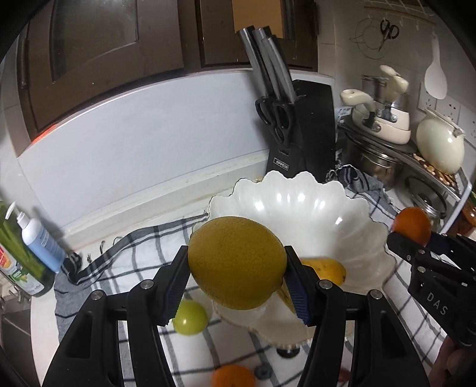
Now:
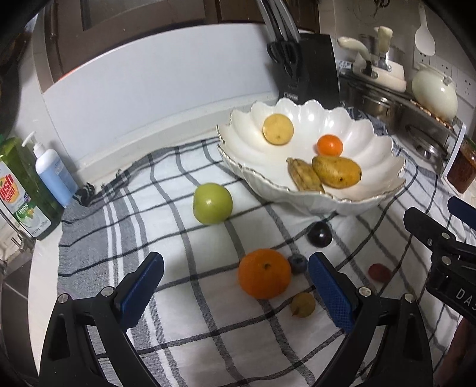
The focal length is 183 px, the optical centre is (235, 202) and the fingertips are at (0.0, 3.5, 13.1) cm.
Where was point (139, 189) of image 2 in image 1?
[121, 275]
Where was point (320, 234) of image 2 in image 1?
[288, 351]
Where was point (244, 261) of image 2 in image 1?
[215, 377]
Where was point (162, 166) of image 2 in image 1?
[143, 251]
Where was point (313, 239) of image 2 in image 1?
[281, 353]
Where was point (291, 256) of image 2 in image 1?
[258, 366]
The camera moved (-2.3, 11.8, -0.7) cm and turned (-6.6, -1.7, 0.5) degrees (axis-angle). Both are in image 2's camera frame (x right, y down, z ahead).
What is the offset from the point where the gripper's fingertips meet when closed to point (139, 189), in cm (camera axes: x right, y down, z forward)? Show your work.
In image 1: (121, 275)
Lens distortion: too large to triangulate
Depth ≈ 28.1 cm
Right of the camera ≈ -16.5 cm
Down from the camera ≈ -2.1 cm
From the fingertips = (right, down, depth) - fingertips = (-16.5, -2.1, 28.1) - (0.0, 3.5, 13.1) = (-16.5, -5.6, 15.0) cm
If I closed now, would that point be between the fingertips? no
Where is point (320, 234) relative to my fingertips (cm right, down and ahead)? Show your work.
In image 1: (288, 351)
Lens distortion: too large to triangulate
Depth ≈ 17.6 cm
Right of the camera ≈ 8.9 cm
Down from the camera ≈ 3.4 cm
From the fingertips = (right, down, depth) - fingertips = (8.9, 3.4, 17.6) - (0.0, 3.5, 13.1) = (8.9, -0.1, 4.5) cm
If I closed now, would that point be between the fingertips? no
